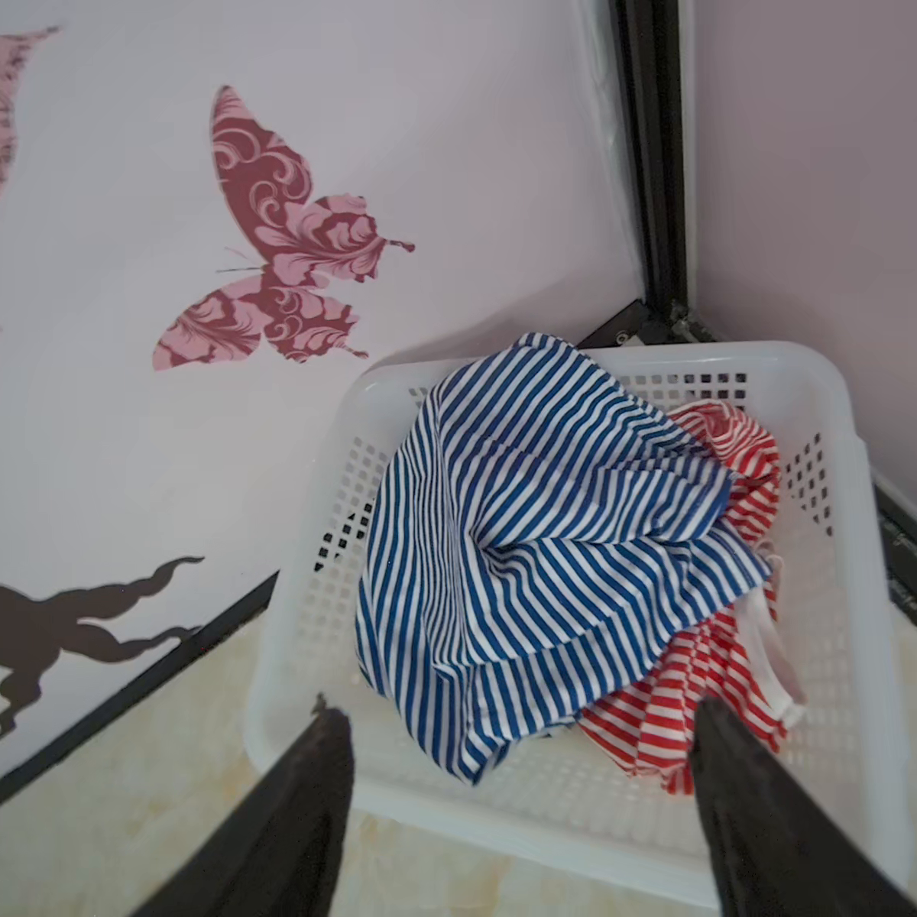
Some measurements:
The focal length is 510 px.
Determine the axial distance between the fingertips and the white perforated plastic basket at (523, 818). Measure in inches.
3.4
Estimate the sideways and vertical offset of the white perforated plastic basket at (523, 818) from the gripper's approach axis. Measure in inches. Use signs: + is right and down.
0.1, 7.3
